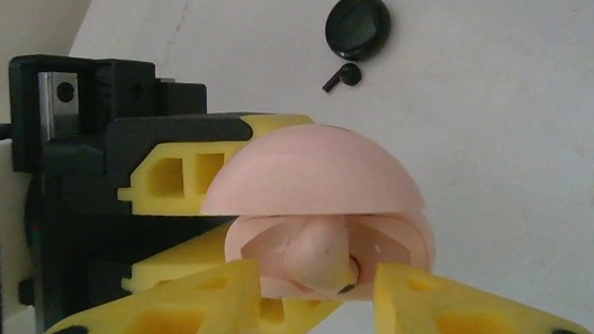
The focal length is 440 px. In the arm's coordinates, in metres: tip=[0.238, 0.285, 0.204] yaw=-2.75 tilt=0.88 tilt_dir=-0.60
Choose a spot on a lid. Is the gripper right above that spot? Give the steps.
Lid: pixel (313, 173)
Where the gripper would land: (316, 280)
Offset right in the image ≈ 0.006 m
Offset up in the image ≈ 0.021 m
Image right, in the arm's axes = (cos(yaw), sin(yaw)) = (cos(-2.75), sin(-2.75)) = (-0.924, -0.382)
Image up, in the arm's axes = (-sin(yaw), cos(yaw)) = (0.382, -0.924)
Move = offset right × image right + offset up × image up = 0.006 × (-0.924, -0.382) + 0.021 × (0.382, -0.924) = (0.002, -0.022) m
New position = tip + move = (0.238, 0.285) + (0.002, -0.022) = (0.240, 0.263) m
Distance to move = √(0.002² + (-0.022)²) = 0.022 m
Lined up (within 0.02 m)? 0.022 ≥ 0.02, so no
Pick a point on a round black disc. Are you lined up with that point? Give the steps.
Round black disc: pixel (358, 27)
Where the gripper would land: (316, 280)
Offset right in the image ≈ -0.077 m (measured in the arm's xy plane; from this camera angle, the point appears right of the landing spot)
Offset up in the image ≈ 0.147 m
Image right, in the arm's axes = (cos(yaw), sin(yaw)) = (cos(-2.75), sin(-2.75)) = (-0.924, -0.382)
Image up, in the arm's axes = (-sin(yaw), cos(yaw)) = (0.382, -0.924)
Move = offset right × image right + offset up × image up = -0.077 × (-0.924, -0.382) + 0.147 × (0.382, -0.924) = (0.127, -0.106) m
New position = tip + move = (0.238, 0.285) + (0.127, -0.106) = (0.365, 0.179) m
Distance to move = √(0.127² + (-0.106)²) = 0.165 m
Lined up (within 0.02 m)? 0.165 ≥ 0.02, so no
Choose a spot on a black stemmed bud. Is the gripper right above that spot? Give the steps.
Black stemmed bud: pixel (343, 77)
Where the gripper would land: (316, 280)
Offset right in the image ≈ -0.095 m (measured in the arm's xy plane; from this camera angle, the point appears right of the landing spot)
Offset up in the image ≈ 0.117 m
Image right, in the arm's axes = (cos(yaw), sin(yaw)) = (cos(-2.75), sin(-2.75)) = (-0.924, -0.382)
Image up, in the arm's axes = (-sin(yaw), cos(yaw)) = (0.382, -0.924)
Move = offset right × image right + offset up × image up = -0.095 × (-0.924, -0.382) + 0.117 × (0.382, -0.924) = (0.132, -0.072) m
New position = tip + move = (0.238, 0.285) + (0.132, -0.072) = (0.370, 0.213) m
Distance to move = √(0.132² + (-0.072)²) = 0.150 m
Lined up (within 0.02 m)? 0.150 ≥ 0.02, so no
